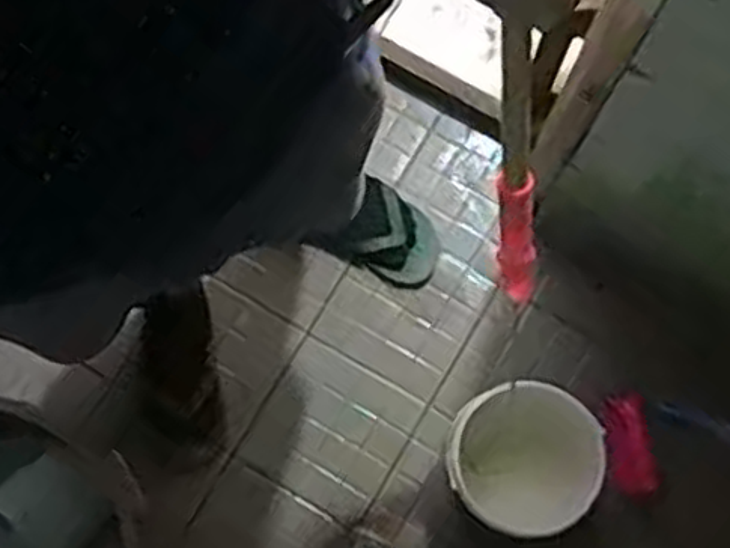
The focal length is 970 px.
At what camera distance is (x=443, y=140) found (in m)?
1.431

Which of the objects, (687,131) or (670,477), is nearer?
(687,131)

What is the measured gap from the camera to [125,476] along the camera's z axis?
130.2 cm

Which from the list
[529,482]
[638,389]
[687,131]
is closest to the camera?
[687,131]

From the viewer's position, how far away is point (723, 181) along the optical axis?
0.924 metres

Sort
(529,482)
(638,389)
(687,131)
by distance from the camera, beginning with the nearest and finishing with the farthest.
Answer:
(687,131) → (529,482) → (638,389)

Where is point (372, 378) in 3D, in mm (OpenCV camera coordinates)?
(11, 146, 1359)

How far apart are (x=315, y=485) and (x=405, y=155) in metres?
0.492

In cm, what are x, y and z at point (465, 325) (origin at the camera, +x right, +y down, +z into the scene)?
(14.2, 7.3, 137.3)

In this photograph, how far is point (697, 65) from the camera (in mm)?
850

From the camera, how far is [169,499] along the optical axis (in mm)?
1305

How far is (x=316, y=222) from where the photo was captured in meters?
1.382

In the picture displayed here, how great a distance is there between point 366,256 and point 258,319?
0.579 ft

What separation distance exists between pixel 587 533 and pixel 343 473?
1.094ft

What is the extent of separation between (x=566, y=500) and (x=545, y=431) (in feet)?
0.278

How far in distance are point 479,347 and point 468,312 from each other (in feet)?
0.167

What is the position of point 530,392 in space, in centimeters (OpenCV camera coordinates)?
(20.2, 14.4, 118.3)

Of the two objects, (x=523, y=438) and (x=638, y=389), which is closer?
(x=523, y=438)

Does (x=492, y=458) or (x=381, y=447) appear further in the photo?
(x=381, y=447)

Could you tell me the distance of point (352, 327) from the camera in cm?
136.8

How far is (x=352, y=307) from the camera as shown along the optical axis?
1371mm

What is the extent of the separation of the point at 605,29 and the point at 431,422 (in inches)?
25.75

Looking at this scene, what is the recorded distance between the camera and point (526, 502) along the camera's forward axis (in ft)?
3.810
